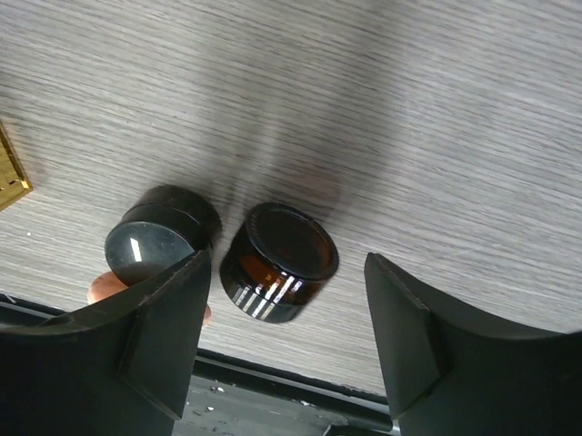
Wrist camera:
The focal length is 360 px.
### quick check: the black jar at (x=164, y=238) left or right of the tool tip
left

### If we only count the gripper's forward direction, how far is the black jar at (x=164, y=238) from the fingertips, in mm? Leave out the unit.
6

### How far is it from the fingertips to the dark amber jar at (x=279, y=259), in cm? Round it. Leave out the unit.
1

